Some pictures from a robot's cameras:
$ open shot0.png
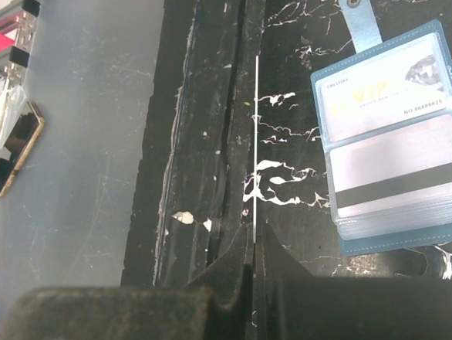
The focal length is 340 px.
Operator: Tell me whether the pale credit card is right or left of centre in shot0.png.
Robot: Right
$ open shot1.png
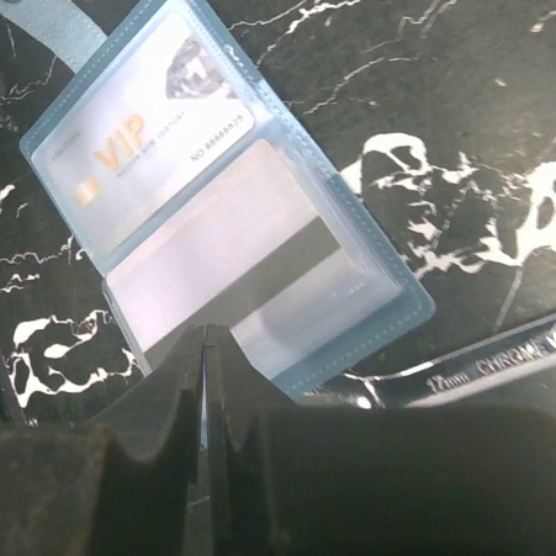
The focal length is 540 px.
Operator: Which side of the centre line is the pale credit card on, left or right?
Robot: Left
